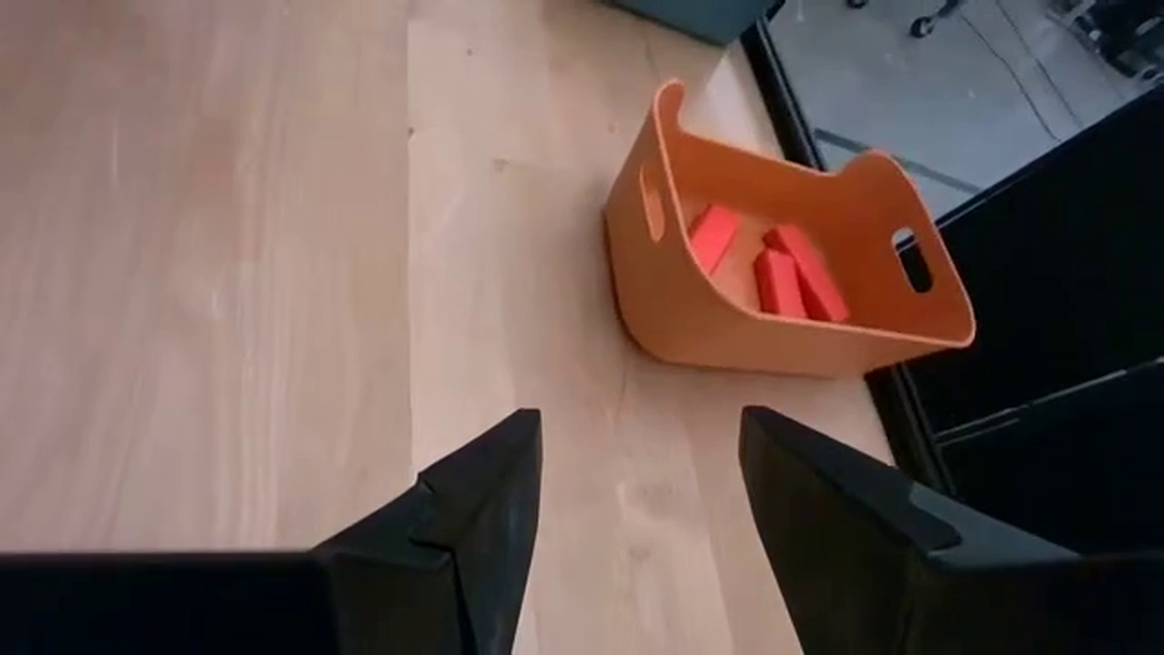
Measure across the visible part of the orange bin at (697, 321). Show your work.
True size ≈ 21.9 cm
Edge pixels: (608, 199), (974, 327)
Size in the image = √((974 − 608)² + (327 − 199)²) = 388 px
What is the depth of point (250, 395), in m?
0.220
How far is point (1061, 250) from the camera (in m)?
1.165
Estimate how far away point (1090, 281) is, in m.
1.103
